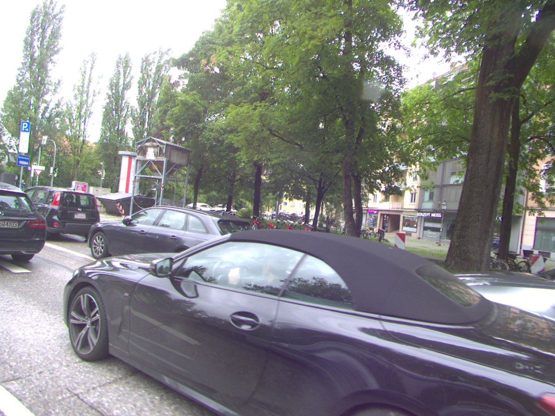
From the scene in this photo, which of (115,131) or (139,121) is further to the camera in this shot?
(139,121)

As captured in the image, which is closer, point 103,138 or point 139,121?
point 103,138

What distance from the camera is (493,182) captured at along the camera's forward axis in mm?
8798

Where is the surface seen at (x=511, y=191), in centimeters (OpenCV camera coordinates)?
(1046, -69, 1499)

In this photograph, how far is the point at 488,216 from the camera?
8.73 metres

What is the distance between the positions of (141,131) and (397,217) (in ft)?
163

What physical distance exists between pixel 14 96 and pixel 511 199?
60551 mm

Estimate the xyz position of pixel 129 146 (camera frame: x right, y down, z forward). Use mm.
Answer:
(-30527, -12291, 72097)

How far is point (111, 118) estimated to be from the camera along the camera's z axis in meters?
62.2

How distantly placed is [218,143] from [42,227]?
11.6 metres

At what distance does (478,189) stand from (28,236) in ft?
33.4

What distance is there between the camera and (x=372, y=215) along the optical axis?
5536 centimetres

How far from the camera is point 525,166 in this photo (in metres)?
18.2

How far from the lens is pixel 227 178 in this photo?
32.3 m

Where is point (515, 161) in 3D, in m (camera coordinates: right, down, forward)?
(10.69, -2.02, 15.09)

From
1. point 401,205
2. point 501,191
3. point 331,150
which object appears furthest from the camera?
point 401,205

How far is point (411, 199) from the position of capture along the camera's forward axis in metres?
45.1

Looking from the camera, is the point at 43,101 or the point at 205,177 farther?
the point at 43,101

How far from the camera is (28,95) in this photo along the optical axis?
49457mm

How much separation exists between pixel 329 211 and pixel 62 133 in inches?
1754

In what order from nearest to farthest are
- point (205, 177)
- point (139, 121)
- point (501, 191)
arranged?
point (501, 191), point (205, 177), point (139, 121)

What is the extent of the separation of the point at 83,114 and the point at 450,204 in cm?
5567

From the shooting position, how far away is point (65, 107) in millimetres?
58084
